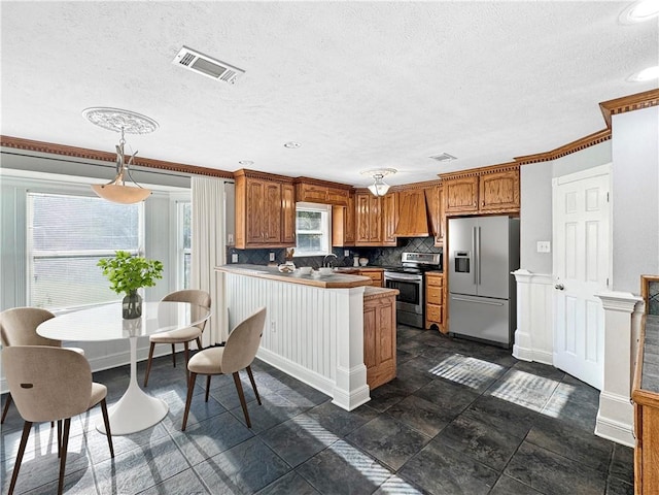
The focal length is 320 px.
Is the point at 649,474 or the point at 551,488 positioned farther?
the point at 551,488

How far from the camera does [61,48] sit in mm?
1590

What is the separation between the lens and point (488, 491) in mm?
1818

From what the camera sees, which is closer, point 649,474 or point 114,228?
point 649,474

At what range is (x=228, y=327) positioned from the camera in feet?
14.8

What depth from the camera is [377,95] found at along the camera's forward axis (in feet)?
7.07

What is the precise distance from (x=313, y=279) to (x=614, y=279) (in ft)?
7.50

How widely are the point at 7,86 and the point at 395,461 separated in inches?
132

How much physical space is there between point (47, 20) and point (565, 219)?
4.30 metres

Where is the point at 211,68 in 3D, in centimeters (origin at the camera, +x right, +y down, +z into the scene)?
(-65, -99, 177)

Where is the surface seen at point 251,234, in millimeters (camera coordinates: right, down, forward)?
(-1094, -181, 4523)

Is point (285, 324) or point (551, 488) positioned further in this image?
point (285, 324)

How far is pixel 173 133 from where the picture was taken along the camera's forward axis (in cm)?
289

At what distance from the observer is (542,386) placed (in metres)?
3.15

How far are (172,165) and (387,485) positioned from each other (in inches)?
155

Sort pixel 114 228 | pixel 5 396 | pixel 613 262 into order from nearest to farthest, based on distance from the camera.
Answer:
pixel 613 262
pixel 5 396
pixel 114 228

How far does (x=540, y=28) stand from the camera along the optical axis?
147cm

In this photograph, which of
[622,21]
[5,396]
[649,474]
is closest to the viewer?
[649,474]

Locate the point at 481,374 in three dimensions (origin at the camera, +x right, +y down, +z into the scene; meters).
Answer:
(1.62, 1.36, 3.43)

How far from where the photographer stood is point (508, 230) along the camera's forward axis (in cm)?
421

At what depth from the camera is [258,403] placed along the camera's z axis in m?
2.79

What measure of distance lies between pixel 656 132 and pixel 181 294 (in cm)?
430

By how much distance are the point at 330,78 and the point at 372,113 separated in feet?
2.13
